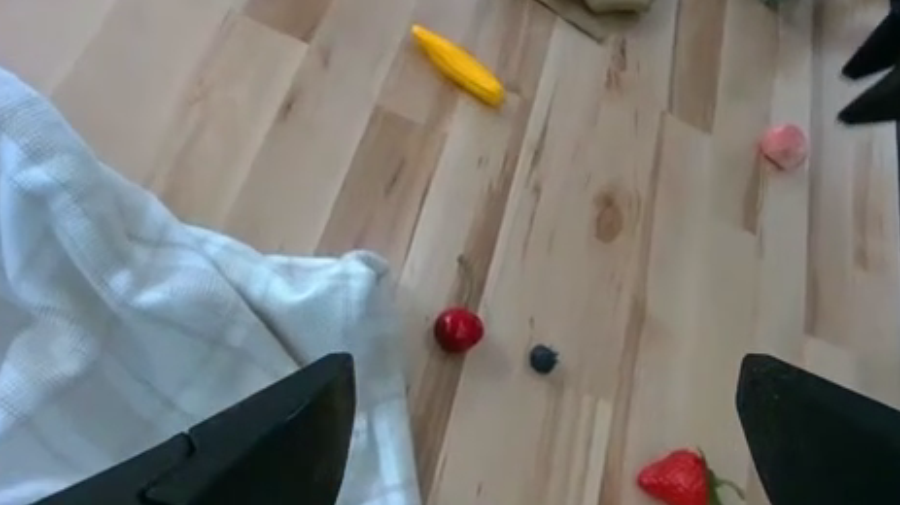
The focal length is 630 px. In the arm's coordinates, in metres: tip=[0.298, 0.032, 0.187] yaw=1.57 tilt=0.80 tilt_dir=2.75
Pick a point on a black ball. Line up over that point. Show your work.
Black ball: pixel (545, 356)
Going straight down, the gripper lands at: (371, 470)
Error right in the image ≈ 0.087 m
Error up in the image ≈ 0.061 m
Image right, in the arm's axes = (cos(yaw), sin(yaw)) = (cos(1.57), sin(1.57)) = (0.001, 1.000)
Image up, in the arm's axes = (-sin(yaw), cos(yaw)) = (-1.000, 0.001)
Move = error right · image right + error up · image up = 0.087 · (0.001, 1.000) + 0.061 · (-1.000, 0.001) = (-0.061, 0.087) m
Target = tip + move = (0.298, 0.032) + (-0.061, 0.087) = (0.237, 0.119) m
Length of the move = √((-0.061)² + 0.087²) = 0.106 m
Lined up to begin with (within 0.02 m)? 0.106 ≥ 0.02, so no
